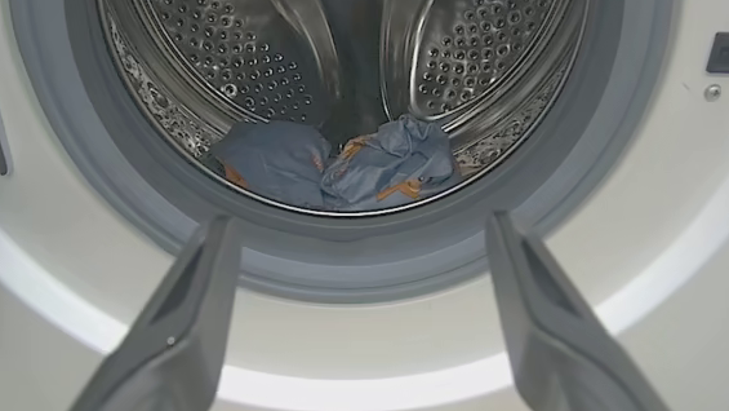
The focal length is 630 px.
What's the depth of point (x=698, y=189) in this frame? 36.8 cm
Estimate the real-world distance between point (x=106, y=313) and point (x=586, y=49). 32.8 cm
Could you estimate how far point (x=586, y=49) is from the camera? 33.1 cm
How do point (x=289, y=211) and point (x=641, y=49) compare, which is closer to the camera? Point (x=641, y=49)
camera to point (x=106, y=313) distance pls 40.5 cm
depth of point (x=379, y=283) 41.7 cm
